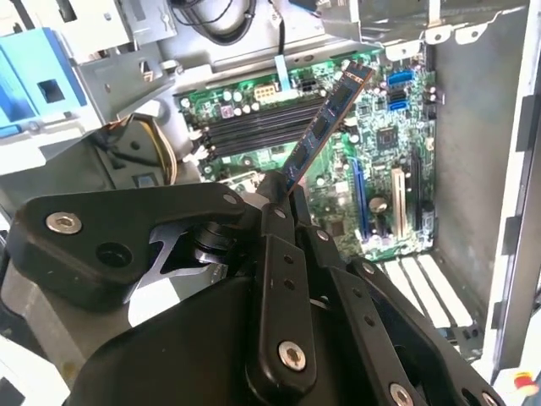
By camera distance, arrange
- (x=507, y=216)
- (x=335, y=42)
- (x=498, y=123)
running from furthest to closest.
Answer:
(x=335, y=42), (x=498, y=123), (x=507, y=216)

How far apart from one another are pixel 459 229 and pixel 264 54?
0.26m

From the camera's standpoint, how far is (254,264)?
3.70 inches

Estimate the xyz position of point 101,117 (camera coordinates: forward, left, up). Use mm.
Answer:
(193, 97, 50)

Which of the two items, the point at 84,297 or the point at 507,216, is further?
the point at 507,216

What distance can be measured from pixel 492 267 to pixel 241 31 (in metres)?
0.30

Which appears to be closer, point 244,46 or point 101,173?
point 244,46

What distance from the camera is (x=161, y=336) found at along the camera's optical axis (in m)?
0.06

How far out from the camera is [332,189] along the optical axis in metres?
0.37

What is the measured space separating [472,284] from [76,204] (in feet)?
1.19

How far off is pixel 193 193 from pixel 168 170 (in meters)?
0.27

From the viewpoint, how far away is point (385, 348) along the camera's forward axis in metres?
0.07

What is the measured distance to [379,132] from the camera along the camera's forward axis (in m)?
0.34

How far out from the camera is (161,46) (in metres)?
0.31

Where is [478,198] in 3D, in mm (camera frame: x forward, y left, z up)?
(285, -180, 4)

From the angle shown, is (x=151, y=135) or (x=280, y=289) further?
(x=151, y=135)

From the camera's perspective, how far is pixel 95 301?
0.214 feet

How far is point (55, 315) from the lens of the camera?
0.06m

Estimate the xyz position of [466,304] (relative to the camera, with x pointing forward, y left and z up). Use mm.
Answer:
(334, -198, -103)

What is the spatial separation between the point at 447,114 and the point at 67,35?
0.989 feet

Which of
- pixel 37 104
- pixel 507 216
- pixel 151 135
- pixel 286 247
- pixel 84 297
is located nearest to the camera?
pixel 84 297

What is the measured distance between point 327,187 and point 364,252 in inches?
4.07

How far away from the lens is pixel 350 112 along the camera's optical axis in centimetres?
31.7
